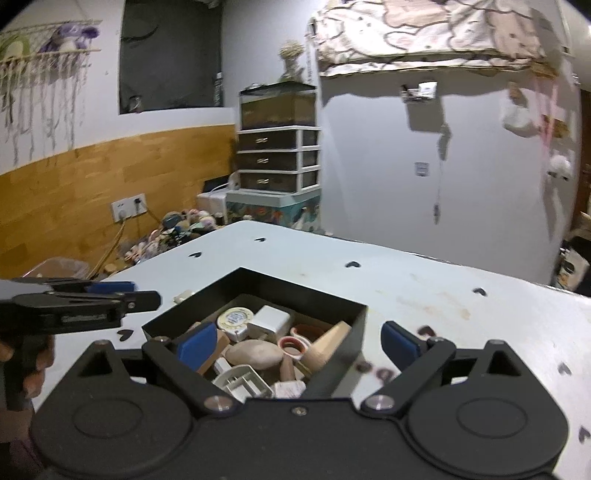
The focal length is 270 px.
(1) What's nearer the camera in this picture, the spot at (360, 199) or the spot at (304, 362)?
(A) the spot at (360, 199)
(B) the spot at (304, 362)
Solution: B
(2) Please report the distance between the lens and the spot at (112, 257).
(A) 4.52 m
(B) 0.98 m
(C) 2.11 m
Solution: B
(3) Is the spot at (316, 220) nearer than 3 m to the camera or not?
(A) No
(B) Yes
Solution: B
(4) State how much farther from the camera the spot at (197, 67) is than the spot at (474, 354).
(A) 0.53 m
(B) 1.10 m
Solution: B
(5) Roughly how far is the spot at (112, 257) from the spot at (360, 199) in the actual scene?
(A) 0.74 m
(B) 0.49 m
(C) 1.13 m
Solution: C
(6) The spot at (424, 177) is how far from the camera?
(A) 2.17 m
(B) 0.99 m
(C) 0.45 m
Solution: B
